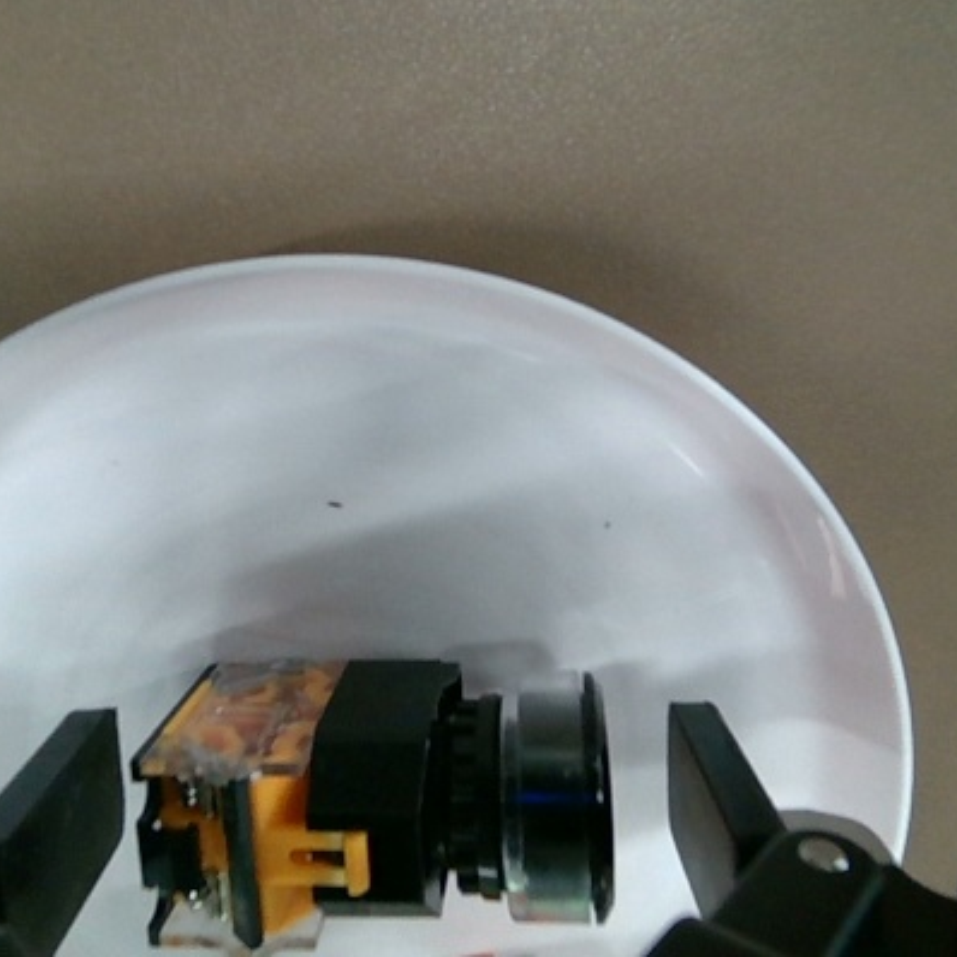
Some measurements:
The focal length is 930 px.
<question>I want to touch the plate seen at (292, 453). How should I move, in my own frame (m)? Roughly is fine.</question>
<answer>0.02m to the left, 0.05m up and 0.01m back, relative to the hand.</answer>
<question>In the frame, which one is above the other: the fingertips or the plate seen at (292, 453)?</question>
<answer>The plate seen at (292, 453) appears above the fingertips in the frame.</answer>
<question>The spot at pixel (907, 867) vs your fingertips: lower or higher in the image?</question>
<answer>In the image, the spot at pixel (907, 867) appears lower than the fingertips.</answer>
